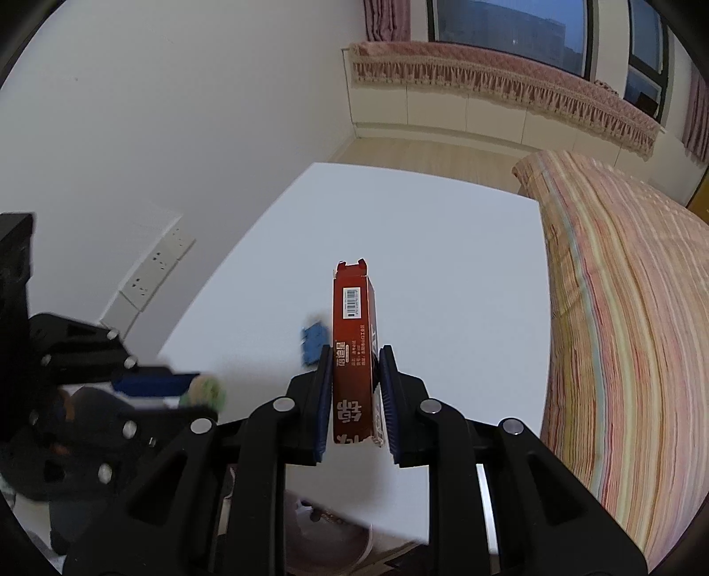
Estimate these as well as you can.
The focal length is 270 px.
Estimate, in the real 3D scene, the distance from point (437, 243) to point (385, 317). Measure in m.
0.100 m

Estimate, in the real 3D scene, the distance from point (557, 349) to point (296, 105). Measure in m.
1.146 m

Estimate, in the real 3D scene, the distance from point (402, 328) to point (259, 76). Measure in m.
0.915 m

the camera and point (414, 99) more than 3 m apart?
no

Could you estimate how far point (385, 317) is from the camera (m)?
0.224 m

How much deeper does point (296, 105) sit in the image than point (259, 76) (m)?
0.246 m

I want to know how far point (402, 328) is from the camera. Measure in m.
0.217 m

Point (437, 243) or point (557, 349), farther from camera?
point (557, 349)

